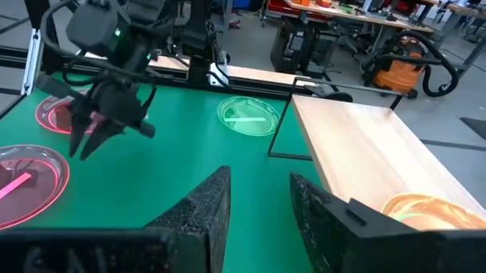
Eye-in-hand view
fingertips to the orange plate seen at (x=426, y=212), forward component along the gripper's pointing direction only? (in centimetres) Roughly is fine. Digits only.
14
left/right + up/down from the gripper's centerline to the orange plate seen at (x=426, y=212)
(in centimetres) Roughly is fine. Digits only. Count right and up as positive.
[20, -13]
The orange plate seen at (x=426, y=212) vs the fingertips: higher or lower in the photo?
lower
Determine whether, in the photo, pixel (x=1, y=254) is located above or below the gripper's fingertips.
below
